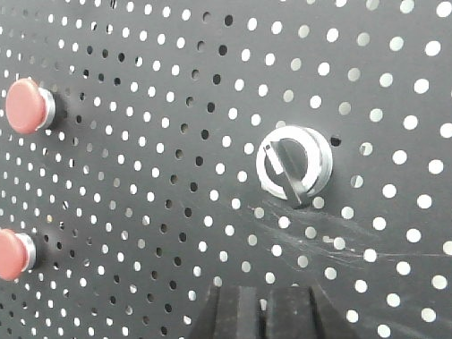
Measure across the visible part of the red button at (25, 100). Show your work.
Real span ≈ 3.9 cm
Edges: (25, 79), (25, 133)
Apparent span = 133 − 79 = 54 px
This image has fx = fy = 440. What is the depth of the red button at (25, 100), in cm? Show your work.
Distance from the camera = focal length × real span ÷ apparent span = 440 × 3.9 ÷ 54 = 31.8 cm
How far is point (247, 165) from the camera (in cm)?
25.1
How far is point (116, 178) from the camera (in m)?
0.31
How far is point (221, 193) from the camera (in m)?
0.26
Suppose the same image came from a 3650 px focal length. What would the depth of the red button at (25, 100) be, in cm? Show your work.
Distance from the camera = focal length × real span ÷ apparent span = 3650 × 3.9 ÷ 54 = 263.6 cm
